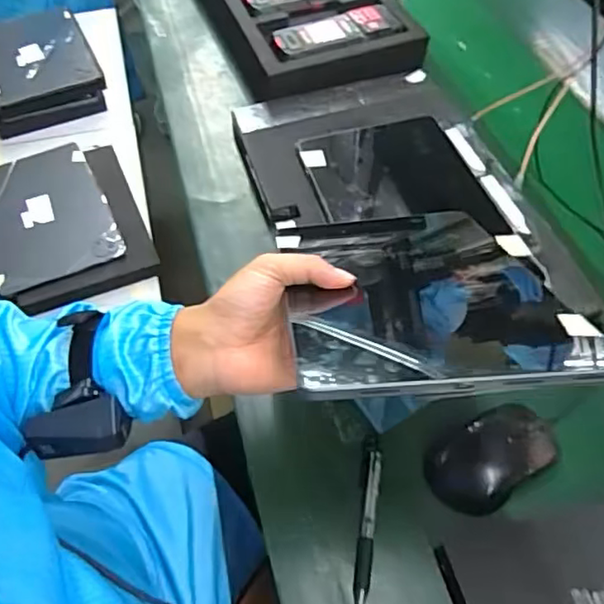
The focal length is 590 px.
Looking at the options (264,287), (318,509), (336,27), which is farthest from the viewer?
(336,27)

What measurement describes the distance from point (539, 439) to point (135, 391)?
32.6 centimetres

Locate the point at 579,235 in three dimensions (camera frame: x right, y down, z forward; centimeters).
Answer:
(28.1, -7.1, 65.5)

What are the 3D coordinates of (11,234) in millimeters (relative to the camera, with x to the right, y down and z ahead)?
(-386, -89, 729)

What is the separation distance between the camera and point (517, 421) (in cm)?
52.1

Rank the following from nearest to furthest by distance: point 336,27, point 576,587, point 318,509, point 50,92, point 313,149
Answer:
point 576,587 < point 318,509 < point 313,149 < point 336,27 < point 50,92

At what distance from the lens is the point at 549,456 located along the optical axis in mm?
513

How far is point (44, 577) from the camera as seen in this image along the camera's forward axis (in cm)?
31.0

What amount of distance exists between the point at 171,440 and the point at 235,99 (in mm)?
454

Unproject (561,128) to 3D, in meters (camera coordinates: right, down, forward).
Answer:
(0.318, -0.220, 0.780)

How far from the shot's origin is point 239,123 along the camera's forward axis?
719 millimetres

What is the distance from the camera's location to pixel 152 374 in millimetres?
412

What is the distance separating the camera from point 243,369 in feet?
1.36

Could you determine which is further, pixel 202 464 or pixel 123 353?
pixel 202 464

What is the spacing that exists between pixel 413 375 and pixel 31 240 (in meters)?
0.59

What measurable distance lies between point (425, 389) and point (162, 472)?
1.451 feet

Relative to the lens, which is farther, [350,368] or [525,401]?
[525,401]

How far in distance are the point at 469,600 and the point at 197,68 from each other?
71.5 cm

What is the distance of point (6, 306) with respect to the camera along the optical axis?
0.45 m

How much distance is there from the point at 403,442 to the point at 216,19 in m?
0.69

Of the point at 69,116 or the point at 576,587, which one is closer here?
the point at 576,587

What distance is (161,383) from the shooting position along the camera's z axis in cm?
41.3

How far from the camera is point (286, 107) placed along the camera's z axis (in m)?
0.74
